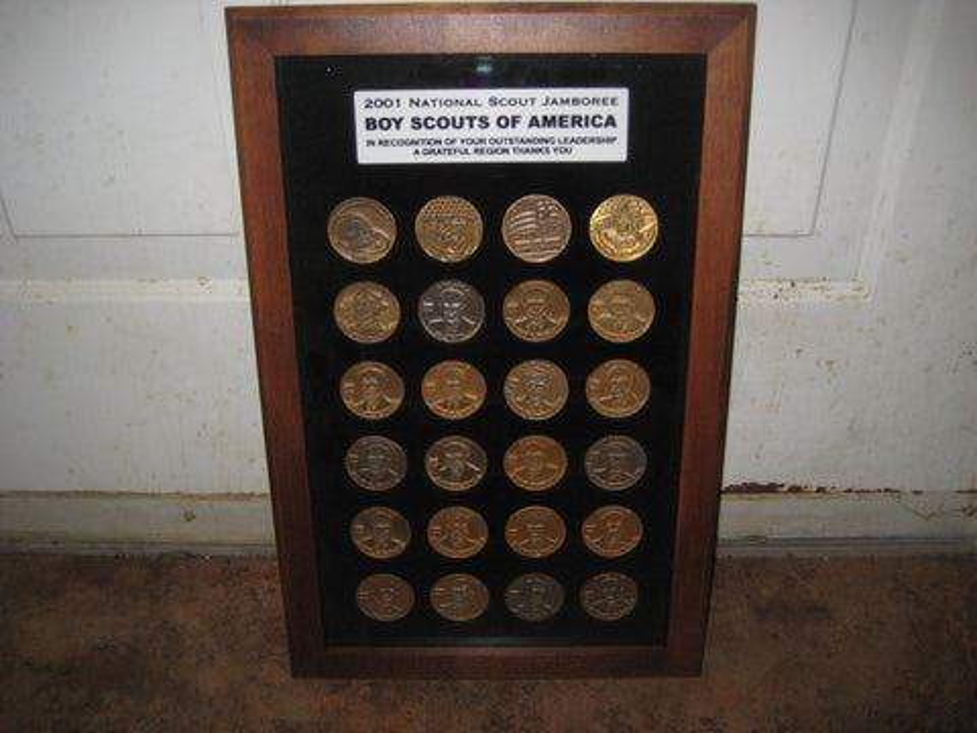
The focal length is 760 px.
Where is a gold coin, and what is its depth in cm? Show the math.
Pixel: (623, 229)
Opposite edges: (597, 249), (650, 206)
Size in pixels = sqrt((650 - 597)^2 + (249 - 206)^2) = 68 px
True size: about 3.9 cm
Distance from the camera = focal length * true size / size in pixels = 760 * 3.9 / 68 = 43.6 cm
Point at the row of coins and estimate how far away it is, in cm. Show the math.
Pixel: (520, 227)
Opposite edges: (328, 231), (654, 227)
Size in pixels = sqrt((654 - 328)^2 + (231 - 227)^2) = 326 px
True size: about 18.9 cm
Distance from the camera = focal length * true size / size in pixels = 760 * 18.9 / 326 = 44.1 cm
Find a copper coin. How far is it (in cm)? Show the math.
Pixel: (361, 231)
Opposite edges: (330, 216), (391, 243)
Size in pixels = sqrt((391 - 330)^2 + (243 - 216)^2) = 67 px
True size: about 3.9 cm
Distance from the camera = focal length * true size / size in pixels = 760 * 3.9 / 67 = 44.2 cm
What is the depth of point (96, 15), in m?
0.51
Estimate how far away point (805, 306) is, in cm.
57.2
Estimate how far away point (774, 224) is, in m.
0.55
